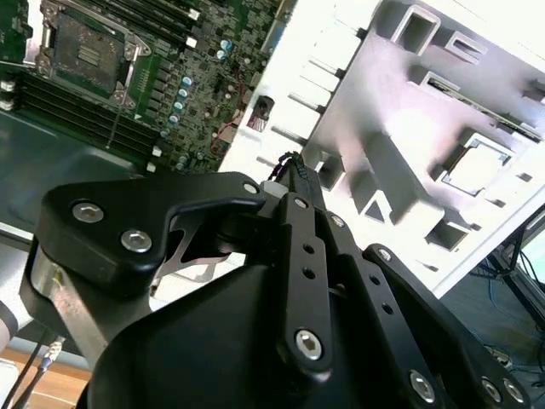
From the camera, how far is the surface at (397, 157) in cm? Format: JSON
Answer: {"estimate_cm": 30.9}
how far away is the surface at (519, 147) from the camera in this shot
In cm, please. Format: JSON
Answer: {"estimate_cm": 35.7}
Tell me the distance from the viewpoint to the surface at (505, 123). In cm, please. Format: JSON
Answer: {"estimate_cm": 33.4}
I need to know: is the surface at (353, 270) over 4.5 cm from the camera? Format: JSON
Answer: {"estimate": true}
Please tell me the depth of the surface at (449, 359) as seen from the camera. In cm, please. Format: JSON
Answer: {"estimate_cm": 8.9}
